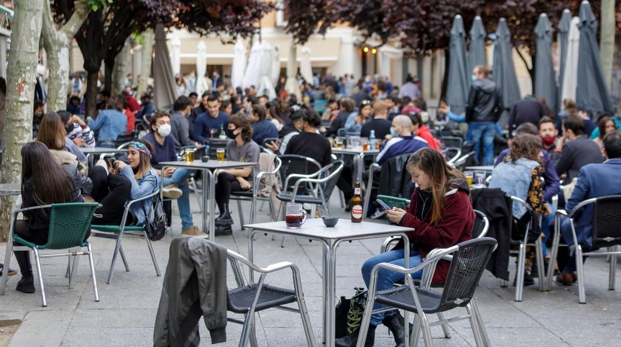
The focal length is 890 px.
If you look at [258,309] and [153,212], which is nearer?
[258,309]

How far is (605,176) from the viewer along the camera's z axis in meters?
7.43

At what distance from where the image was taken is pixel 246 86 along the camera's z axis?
23547 mm

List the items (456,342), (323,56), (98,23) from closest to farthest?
(456,342), (98,23), (323,56)

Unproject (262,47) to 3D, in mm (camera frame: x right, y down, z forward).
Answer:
(-1256, -3298, 23141)

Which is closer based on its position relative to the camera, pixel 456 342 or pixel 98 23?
pixel 456 342

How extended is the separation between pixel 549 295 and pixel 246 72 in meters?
17.0

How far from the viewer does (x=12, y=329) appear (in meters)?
5.94

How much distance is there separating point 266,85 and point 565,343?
58.6ft

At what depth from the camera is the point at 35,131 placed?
13914 mm

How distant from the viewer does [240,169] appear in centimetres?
1001

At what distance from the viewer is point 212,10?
17.4 meters

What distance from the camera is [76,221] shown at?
661 cm

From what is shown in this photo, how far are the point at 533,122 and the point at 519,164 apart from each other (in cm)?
765

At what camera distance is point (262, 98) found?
18297mm

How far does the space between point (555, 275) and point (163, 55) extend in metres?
11.2

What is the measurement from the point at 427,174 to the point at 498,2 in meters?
20.7

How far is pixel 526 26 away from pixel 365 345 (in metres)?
22.5

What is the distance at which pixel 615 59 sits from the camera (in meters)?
32.1

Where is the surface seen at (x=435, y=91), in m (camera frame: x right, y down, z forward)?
(7.10, -4.69, 50.41)

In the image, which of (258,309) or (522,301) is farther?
(522,301)

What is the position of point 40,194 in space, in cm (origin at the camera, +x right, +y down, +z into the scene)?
(-202, 16, 663)

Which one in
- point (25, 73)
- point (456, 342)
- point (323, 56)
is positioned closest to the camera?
point (456, 342)
